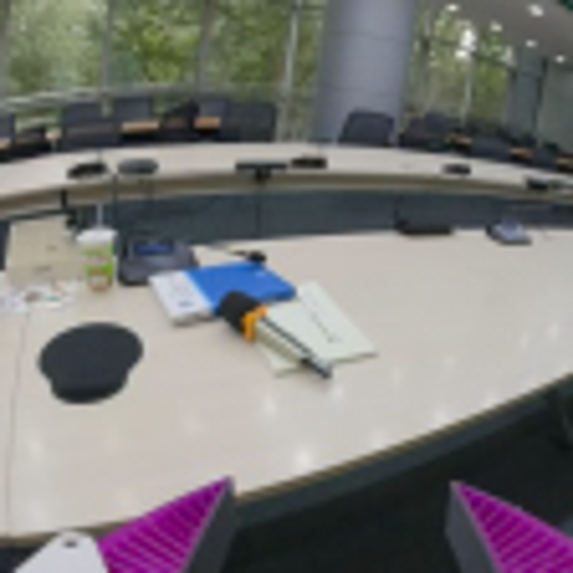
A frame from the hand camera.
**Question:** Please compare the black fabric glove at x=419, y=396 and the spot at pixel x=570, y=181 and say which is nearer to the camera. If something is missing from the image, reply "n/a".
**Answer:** n/a

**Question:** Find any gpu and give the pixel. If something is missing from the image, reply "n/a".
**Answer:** n/a

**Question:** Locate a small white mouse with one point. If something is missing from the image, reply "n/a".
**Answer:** n/a

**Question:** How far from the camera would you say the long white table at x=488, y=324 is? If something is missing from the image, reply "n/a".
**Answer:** roughly 1.01 m

